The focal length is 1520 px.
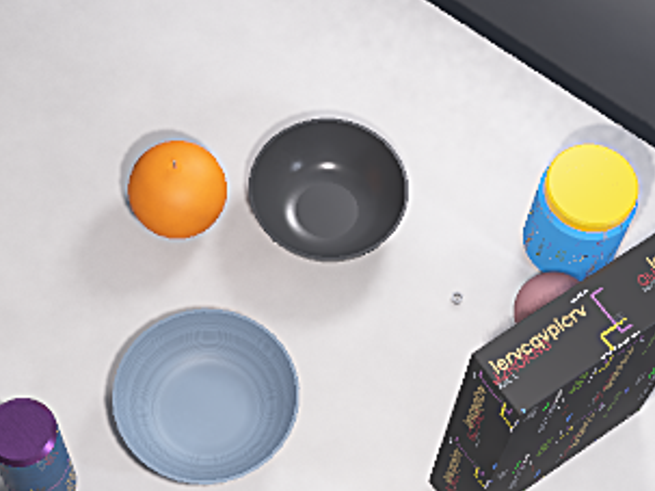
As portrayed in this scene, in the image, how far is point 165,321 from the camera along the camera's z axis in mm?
1235

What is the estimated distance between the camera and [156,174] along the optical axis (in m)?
1.25

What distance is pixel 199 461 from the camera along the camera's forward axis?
121.5cm

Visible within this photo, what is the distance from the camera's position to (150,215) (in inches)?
49.56

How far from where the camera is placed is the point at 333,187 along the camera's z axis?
133.4cm

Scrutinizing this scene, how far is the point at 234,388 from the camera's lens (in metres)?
1.25

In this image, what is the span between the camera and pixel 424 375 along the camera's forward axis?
49.78 inches

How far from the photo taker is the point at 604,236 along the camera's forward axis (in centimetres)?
122.8
